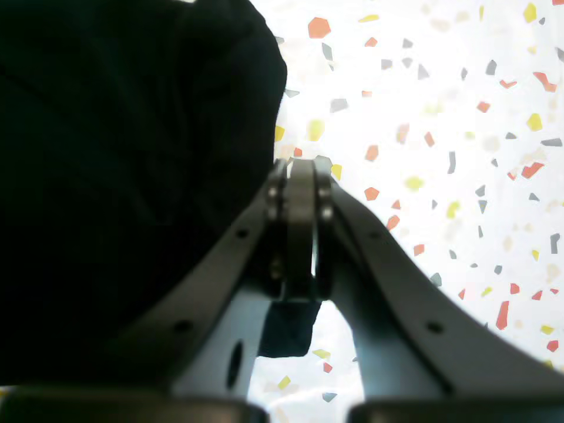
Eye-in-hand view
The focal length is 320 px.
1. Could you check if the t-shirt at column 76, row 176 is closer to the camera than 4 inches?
No.
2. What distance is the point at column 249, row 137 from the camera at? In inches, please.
It's 6.8 inches away.
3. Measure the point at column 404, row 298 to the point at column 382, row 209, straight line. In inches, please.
Somewhere around 5.7 inches.
